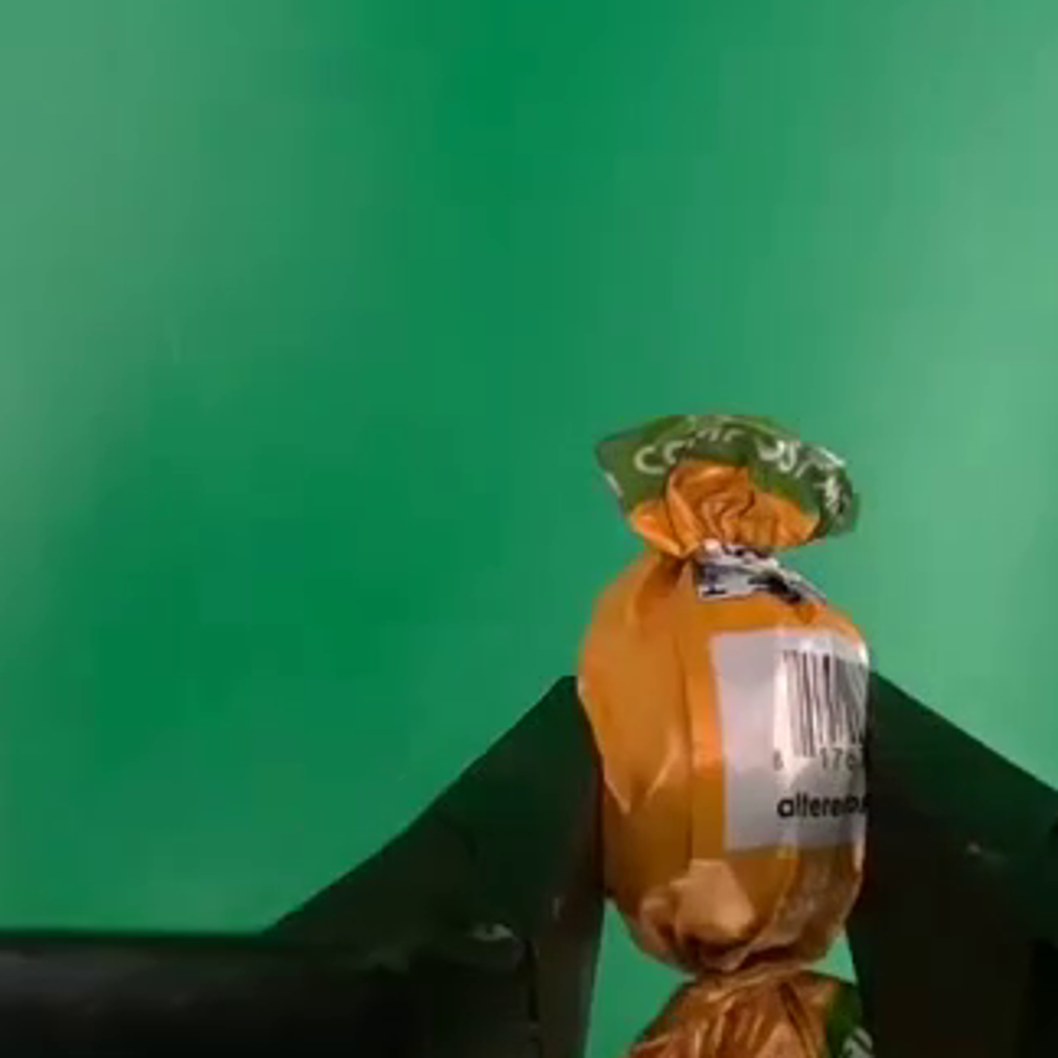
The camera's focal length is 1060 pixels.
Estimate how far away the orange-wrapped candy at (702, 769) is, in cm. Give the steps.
Real size ≈ 2.1 cm
Edges: (605, 773), (860, 764)
Size in pixels = √((860 - 605)² + (773 - 764)²) = 255 px
Distance from the camera = focal length × real size / size in pixels = 1060 × 2.1 / 255 = 8.7 cm
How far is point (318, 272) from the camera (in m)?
0.20
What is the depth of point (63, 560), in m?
0.18
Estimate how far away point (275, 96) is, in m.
0.20
